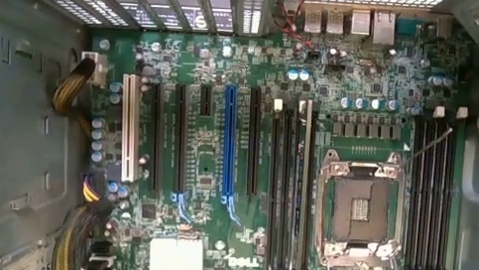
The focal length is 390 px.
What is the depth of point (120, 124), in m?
0.32
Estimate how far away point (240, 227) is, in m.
0.34
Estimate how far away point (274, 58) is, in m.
0.33
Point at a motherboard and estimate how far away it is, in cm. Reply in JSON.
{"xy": [251, 155], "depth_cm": 32.8}
